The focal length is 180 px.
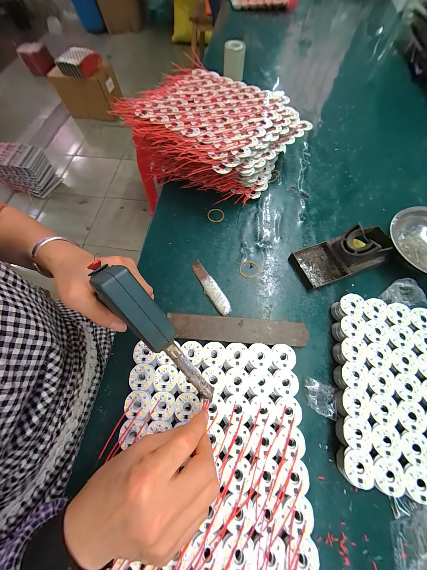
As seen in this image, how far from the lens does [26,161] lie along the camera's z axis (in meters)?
1.067

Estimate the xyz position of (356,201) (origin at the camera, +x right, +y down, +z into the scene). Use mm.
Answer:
(281, -165, 363)

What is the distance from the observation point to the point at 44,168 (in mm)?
1128

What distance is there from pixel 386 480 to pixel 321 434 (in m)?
0.063

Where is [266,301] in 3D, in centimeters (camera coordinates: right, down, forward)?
(8.4, 2.6, 29.2)

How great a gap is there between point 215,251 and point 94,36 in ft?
8.642

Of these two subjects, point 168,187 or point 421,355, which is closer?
point 421,355

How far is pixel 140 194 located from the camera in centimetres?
118.3

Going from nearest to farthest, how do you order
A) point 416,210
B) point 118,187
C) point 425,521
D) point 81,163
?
point 425,521 → point 416,210 → point 118,187 → point 81,163

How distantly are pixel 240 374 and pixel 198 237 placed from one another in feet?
0.765

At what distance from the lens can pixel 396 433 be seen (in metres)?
0.210

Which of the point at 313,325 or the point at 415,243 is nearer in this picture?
the point at 313,325

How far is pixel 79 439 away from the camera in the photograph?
26.8 cm

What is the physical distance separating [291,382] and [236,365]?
0.235ft

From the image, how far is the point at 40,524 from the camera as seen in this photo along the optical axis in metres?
0.165

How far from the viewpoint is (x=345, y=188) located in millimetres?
373

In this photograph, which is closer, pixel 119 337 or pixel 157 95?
pixel 119 337

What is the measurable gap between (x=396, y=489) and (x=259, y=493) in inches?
5.64

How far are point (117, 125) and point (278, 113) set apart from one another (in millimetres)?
1524

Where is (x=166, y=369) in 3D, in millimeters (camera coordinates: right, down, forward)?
(-61, 110, 241)

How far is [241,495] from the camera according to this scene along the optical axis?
196 mm

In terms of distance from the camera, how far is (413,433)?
208 millimetres

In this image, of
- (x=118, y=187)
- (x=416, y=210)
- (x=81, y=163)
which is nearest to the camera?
(x=416, y=210)
